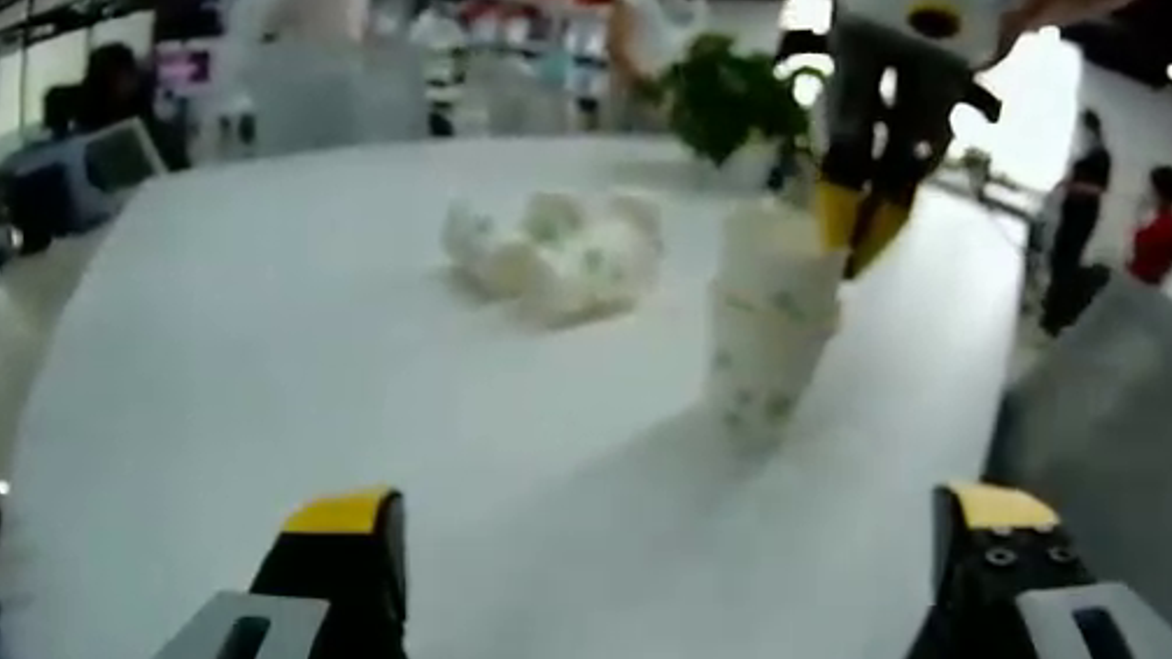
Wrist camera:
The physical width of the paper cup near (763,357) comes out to 5.4 cm.
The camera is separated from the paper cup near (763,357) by 24.2 cm.
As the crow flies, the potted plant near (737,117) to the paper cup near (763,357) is 69.5 cm.
